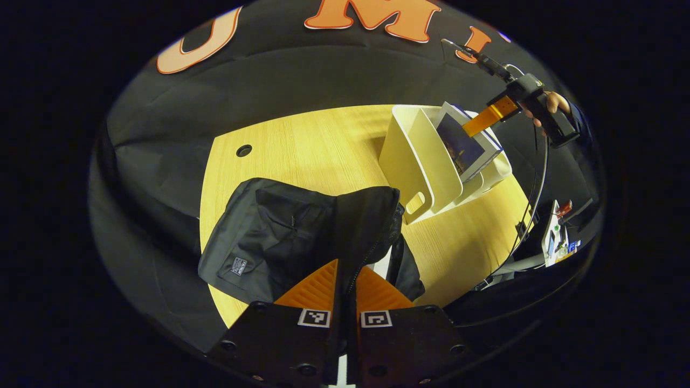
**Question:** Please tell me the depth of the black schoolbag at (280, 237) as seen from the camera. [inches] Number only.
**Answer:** 12.7

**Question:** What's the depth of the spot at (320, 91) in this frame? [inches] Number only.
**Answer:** 18.7

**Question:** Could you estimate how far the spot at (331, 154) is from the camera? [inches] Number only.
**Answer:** 19.4

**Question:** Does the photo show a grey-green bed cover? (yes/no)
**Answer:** No.

